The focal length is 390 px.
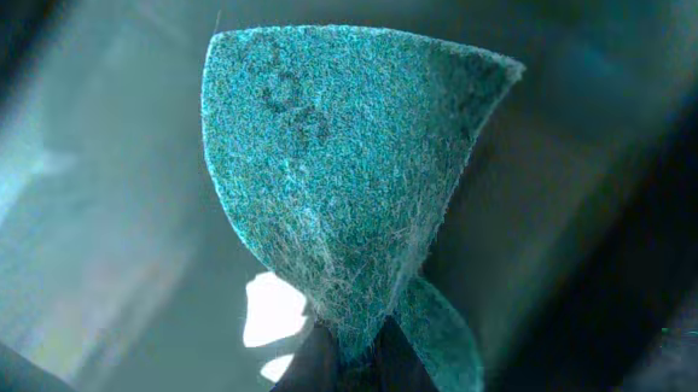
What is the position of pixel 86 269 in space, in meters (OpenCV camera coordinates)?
(-0.086, 0.024, 0.128)

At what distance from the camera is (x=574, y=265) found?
11.9cm

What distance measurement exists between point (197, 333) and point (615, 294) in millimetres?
133

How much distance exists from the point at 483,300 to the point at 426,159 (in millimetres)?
64

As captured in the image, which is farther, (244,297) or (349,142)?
(244,297)

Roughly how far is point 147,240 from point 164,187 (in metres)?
0.018

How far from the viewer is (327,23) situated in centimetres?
11.8

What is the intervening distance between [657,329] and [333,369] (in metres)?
0.110

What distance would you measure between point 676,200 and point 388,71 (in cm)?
10.1

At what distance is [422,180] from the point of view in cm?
8.0

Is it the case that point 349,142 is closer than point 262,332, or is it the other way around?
point 349,142

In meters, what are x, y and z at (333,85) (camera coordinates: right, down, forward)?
(-0.003, -0.023, 0.080)

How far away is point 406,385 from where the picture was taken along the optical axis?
0.062 meters

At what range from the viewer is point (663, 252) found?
0.117 m

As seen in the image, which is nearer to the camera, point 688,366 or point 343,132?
point 343,132

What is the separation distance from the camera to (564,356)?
0.122 metres

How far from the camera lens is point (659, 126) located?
0.114 meters

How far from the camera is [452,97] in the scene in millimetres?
81

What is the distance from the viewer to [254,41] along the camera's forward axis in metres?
0.084

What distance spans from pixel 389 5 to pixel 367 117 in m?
0.056

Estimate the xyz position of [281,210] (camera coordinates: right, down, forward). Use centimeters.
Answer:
(-1.4, 0.3, 8.1)
